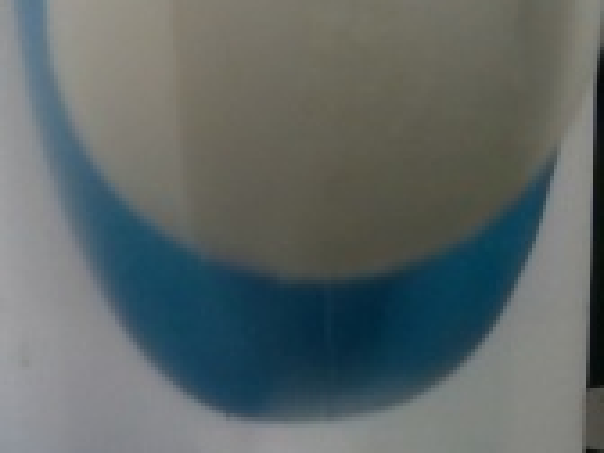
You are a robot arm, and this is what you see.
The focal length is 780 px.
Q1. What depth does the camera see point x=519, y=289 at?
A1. 30.7 cm

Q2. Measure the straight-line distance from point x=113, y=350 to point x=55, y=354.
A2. 2.4 cm

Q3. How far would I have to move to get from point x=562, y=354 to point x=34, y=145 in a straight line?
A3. 21.6 cm

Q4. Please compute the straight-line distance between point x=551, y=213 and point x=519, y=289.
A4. 3.1 cm

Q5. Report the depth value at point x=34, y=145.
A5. 28.2 cm

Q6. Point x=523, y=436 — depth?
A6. 32.3 cm

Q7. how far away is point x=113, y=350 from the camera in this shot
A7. 30.4 cm

